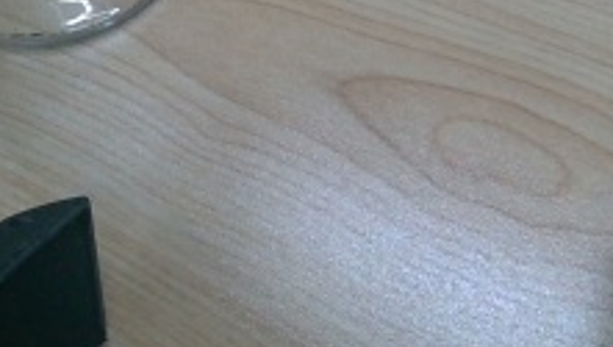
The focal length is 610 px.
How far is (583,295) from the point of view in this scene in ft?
0.32

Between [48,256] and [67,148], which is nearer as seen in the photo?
[48,256]

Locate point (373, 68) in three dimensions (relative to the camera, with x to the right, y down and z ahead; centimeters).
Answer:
(1.3, -2.1, 11.8)

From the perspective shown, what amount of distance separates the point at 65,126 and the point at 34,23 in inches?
0.97

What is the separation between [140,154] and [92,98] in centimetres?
1.6

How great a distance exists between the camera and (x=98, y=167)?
0.11m

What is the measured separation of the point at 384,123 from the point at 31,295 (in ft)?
0.22

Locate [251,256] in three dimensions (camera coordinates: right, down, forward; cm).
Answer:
(-0.9, 1.4, 10.3)

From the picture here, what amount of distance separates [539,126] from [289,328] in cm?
5.9

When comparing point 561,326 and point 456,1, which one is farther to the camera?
point 456,1

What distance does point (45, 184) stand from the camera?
0.361 feet

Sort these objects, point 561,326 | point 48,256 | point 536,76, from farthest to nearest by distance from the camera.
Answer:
point 536,76
point 561,326
point 48,256

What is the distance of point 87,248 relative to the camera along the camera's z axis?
0.266ft

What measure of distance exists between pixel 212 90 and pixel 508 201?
0.193 ft

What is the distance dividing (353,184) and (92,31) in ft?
0.20

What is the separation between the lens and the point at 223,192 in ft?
0.35

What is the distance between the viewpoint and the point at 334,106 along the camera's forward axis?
0.12 m

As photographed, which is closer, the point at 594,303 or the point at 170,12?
the point at 594,303

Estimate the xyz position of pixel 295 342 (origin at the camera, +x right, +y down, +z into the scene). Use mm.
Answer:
(-2, 27, 96)

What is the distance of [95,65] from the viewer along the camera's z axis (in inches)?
4.76

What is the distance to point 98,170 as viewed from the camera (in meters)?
0.11

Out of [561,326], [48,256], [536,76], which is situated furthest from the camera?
[536,76]

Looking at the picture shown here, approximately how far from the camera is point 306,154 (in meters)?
0.11
